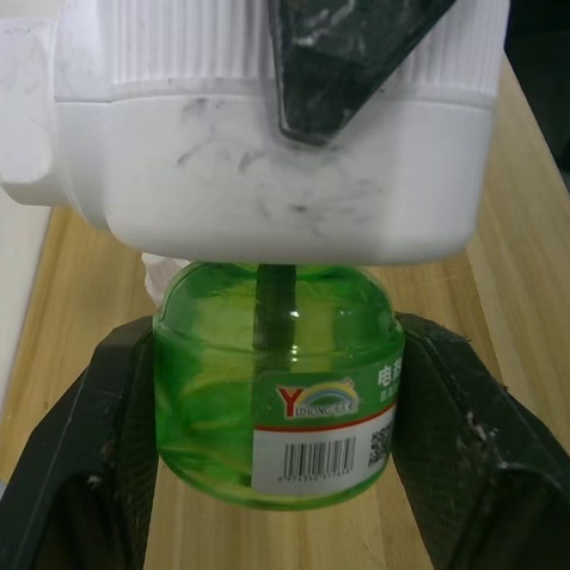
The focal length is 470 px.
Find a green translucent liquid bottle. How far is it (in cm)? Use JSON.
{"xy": [279, 359], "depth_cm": 7.0}
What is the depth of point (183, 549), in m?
0.186
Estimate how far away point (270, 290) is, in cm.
7.1
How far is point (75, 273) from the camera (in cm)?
25.8
